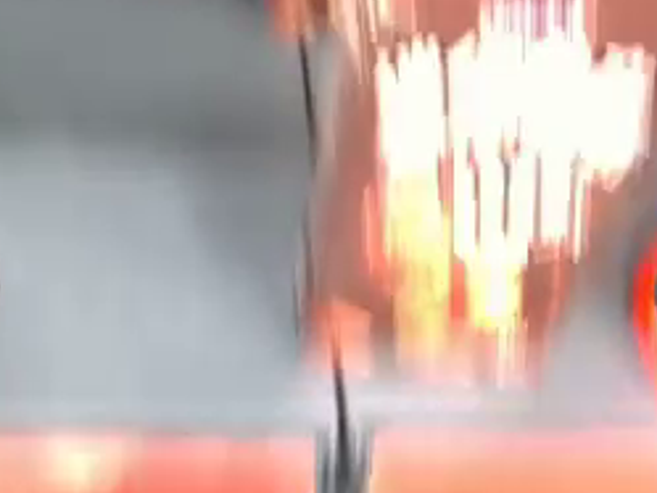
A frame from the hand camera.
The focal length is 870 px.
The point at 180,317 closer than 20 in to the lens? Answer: Yes.
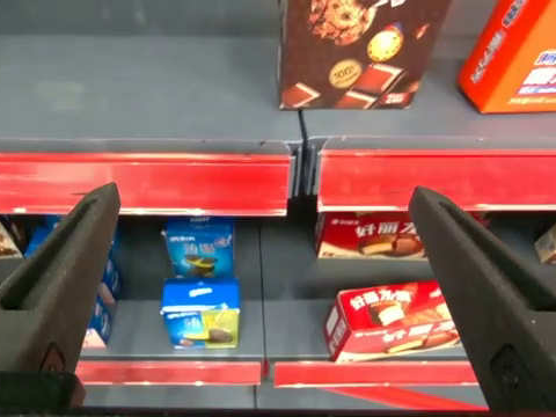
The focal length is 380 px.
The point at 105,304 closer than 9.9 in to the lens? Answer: No.
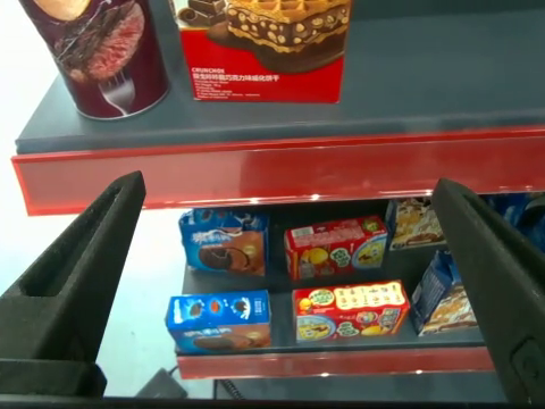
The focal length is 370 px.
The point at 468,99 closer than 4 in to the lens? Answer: No.
